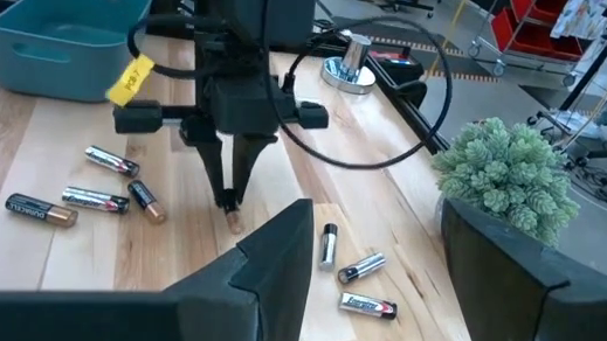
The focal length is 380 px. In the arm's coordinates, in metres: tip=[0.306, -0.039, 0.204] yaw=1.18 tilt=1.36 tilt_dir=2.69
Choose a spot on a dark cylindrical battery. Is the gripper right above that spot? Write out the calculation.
Dark cylindrical battery: pixel (57, 215)
Spot straight below the gripper: below the image
Offset right in the image ≈ -0.190 m
Offset up in the image ≈ 0.137 m
Image right, in the arm's axes = (cos(yaw), sin(yaw)) = (cos(1.18), sin(1.18)) = (0.381, 0.925)
Image up, in the arm's axes = (-sin(yaw), cos(yaw)) = (-0.925, 0.381)
Move = offset right * image right + offset up * image up = -0.190 * (0.381, 0.925) + 0.137 * (-0.925, 0.381) = (-0.199, -0.124) m
New position = tip + move = (0.306, -0.039) + (-0.199, -0.124) = (0.107, -0.163) m
Length of the move = sqrt((-0.199)^2 + (-0.124)^2) = 0.234 m
Lined up (within 0.02 m)? 0.234 >= 0.02, so no
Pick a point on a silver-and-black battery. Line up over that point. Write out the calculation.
Silver-and-black battery: pixel (330, 229)
Spot straight below the gripper: below the image
Offset right in the image ≈ 0.033 m
Offset up in the image ≈ 0.188 m
Image right, in the arm's axes = (cos(yaw), sin(yaw)) = (cos(1.18), sin(1.18)) = (0.381, 0.925)
Image up, in the arm's axes = (-sin(yaw), cos(yaw)) = (-0.925, 0.381)
Move = offset right * image right + offset up * image up = 0.033 * (0.381, 0.925) + 0.188 * (-0.925, 0.381) = (-0.161, 0.102) m
New position = tip + move = (0.306, -0.039) + (-0.161, 0.102) = (0.145, 0.063) m
Length of the move = sqrt((-0.161)^2 + 0.102^2) = 0.191 m
Lined up before moving (within 0.02 m)? 0.191 >= 0.02, so no
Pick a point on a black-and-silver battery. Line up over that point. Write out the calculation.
Black-and-silver battery: pixel (370, 265)
Spot straight below the gripper: below the image
Offset right in the image ≈ 0.073 m
Offset up in the image ≈ 0.156 m
Image right, in the arm's axes = (cos(yaw), sin(yaw)) = (cos(1.18), sin(1.18)) = (0.381, 0.925)
Image up, in the arm's axes = (-sin(yaw), cos(yaw)) = (-0.925, 0.381)
Move = offset right * image right + offset up * image up = 0.073 * (0.381, 0.925) + 0.156 * (-0.925, 0.381) = (-0.116, 0.127) m
New position = tip + move = (0.306, -0.039) + (-0.116, 0.127) = (0.190, 0.088) m
Length of the move = sqrt((-0.116)^2 + 0.127^2) = 0.172 m
Lined up before moving (within 0.02 m)? 0.172 >= 0.02, so no
